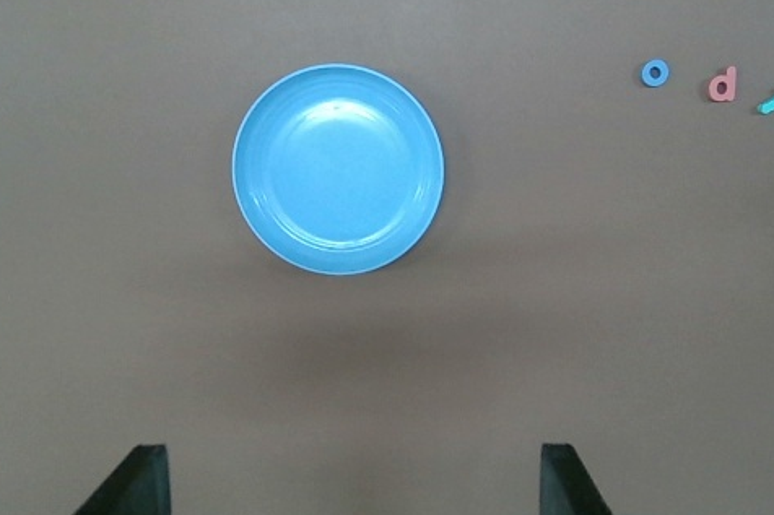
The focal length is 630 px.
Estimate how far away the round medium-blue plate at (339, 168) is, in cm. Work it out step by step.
True size ≈ 19.8 cm
Opposite edges: (231, 169), (444, 169)
Size in the image = 444 - 231 = 213 px
Depth = focal length × true size / size in the image = 630 × 19.8 / 213 = 58.6 cm
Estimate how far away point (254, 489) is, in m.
0.669
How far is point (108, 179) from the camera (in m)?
0.608
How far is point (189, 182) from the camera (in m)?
0.609
